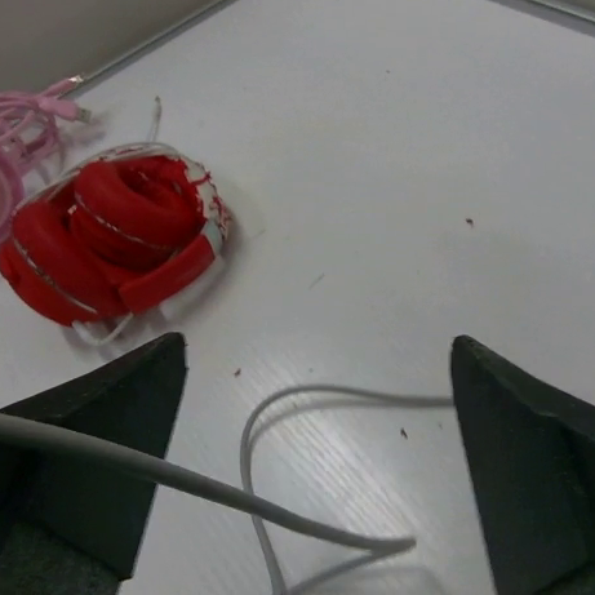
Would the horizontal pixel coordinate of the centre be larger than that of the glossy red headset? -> yes
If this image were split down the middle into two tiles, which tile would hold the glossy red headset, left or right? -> left
